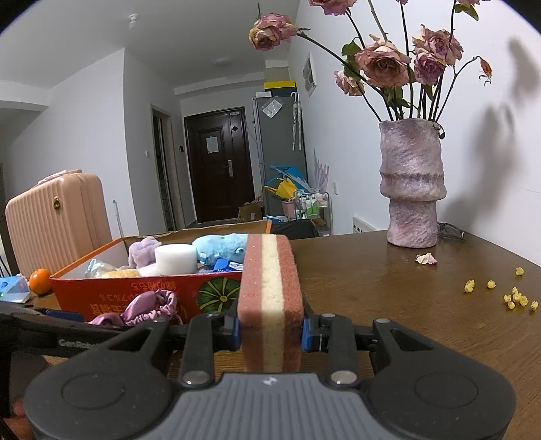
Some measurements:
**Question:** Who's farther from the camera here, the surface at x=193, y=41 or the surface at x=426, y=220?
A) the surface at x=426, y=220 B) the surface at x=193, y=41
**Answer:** B) the surface at x=193, y=41

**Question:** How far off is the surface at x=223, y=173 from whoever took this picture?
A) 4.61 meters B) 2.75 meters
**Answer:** A) 4.61 meters

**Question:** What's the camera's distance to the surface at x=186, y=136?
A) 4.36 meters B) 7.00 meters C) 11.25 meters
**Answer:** A) 4.36 meters

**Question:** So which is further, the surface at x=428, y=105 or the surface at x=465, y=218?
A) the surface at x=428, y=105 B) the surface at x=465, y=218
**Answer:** B) the surface at x=465, y=218

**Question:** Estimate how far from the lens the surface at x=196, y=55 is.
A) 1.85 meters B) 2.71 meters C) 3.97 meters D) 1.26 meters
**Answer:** B) 2.71 meters

